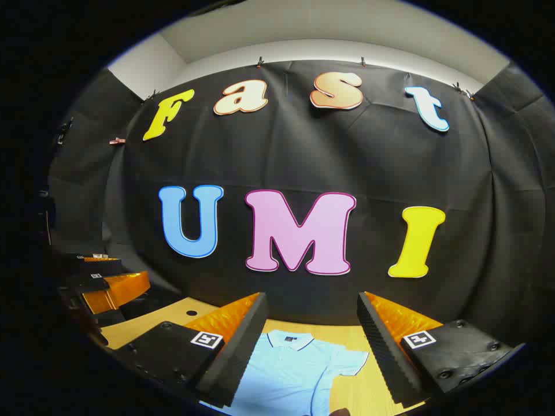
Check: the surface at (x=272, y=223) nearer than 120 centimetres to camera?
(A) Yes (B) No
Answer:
A
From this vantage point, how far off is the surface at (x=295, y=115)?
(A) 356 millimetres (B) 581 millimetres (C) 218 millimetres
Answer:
B
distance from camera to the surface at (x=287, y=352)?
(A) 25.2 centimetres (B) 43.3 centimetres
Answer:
B
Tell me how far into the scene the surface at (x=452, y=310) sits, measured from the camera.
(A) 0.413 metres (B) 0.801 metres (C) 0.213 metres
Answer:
A
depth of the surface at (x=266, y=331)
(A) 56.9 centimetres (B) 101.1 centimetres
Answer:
A
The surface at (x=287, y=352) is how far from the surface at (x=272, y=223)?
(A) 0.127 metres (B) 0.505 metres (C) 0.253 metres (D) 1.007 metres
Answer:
B
